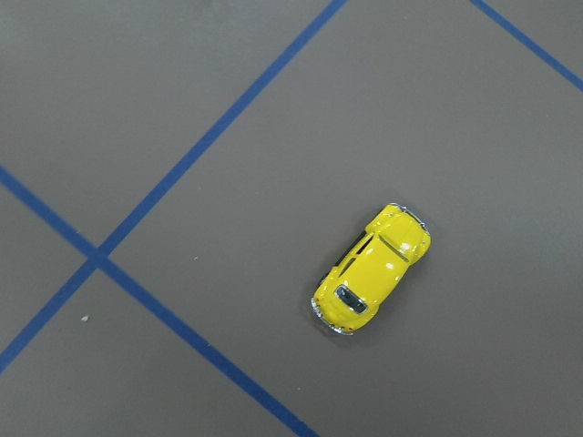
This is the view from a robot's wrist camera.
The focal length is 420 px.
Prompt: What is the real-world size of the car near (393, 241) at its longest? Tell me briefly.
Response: About 0.112 metres.

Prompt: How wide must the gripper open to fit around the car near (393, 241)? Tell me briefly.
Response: 0.046 metres, roughly.

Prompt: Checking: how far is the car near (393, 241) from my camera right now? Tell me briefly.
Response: Looks like 0.324 metres.

